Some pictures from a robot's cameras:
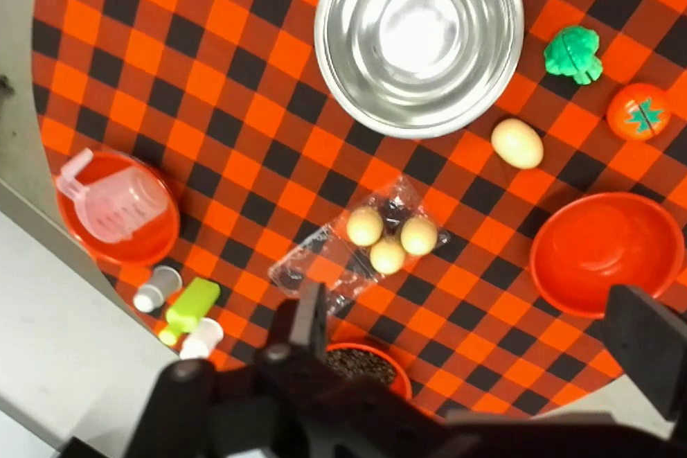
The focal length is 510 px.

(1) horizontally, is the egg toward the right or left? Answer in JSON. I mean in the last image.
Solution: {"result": "right"}
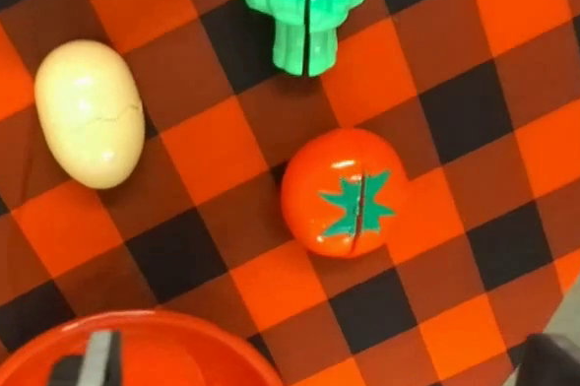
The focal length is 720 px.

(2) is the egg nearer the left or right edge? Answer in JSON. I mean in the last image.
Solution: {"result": "left"}
